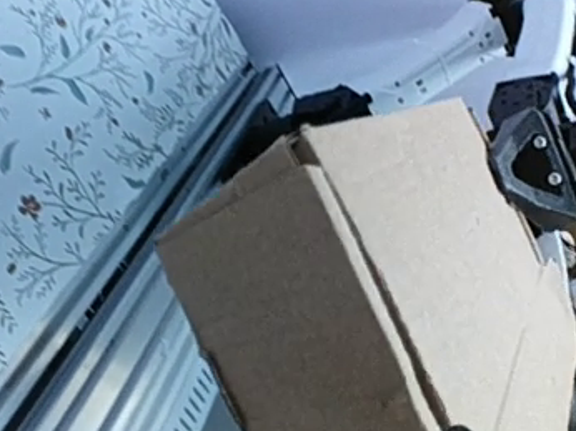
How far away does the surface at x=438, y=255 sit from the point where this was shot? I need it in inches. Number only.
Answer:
6.0
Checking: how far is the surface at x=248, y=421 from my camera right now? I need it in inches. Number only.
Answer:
5.3
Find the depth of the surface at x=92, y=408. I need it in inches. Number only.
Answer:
13.9
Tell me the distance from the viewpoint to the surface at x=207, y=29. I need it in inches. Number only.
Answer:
26.8
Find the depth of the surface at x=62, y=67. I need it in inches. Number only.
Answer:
16.7
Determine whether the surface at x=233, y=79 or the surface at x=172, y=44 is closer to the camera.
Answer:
surface at x=172, y=44
